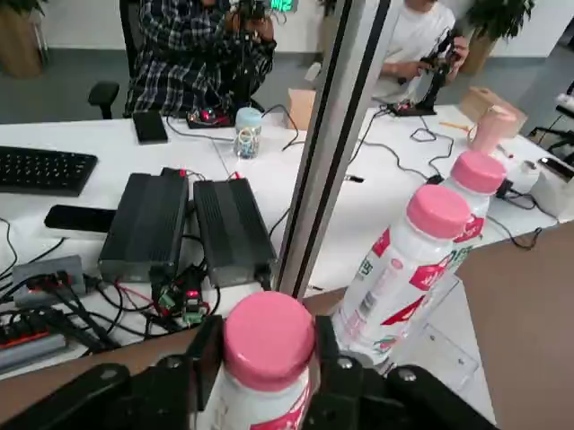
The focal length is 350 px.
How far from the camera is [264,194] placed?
85.6 centimetres

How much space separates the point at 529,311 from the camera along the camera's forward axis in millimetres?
698

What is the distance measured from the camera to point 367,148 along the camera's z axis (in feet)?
3.69

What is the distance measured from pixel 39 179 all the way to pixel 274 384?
809 mm

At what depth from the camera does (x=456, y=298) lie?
550 mm

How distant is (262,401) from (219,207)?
0.58 m

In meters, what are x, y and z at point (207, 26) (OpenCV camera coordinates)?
(-0.297, -0.709, 1.312)

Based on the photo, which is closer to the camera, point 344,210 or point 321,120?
point 321,120

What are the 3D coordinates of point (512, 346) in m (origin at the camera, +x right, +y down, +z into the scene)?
(0.412, 0.240, 0.626)

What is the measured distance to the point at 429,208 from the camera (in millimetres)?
234

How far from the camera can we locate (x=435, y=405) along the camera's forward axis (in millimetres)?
87

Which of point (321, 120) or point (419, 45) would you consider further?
point (419, 45)

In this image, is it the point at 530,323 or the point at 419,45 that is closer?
the point at 530,323

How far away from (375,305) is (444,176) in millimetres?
902

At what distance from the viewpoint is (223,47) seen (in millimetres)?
1398

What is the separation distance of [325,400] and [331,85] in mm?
292

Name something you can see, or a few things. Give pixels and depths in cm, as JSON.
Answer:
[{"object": "end bottle", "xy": [268, 346], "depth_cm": 14.1}]

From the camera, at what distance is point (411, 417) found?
0.09 m
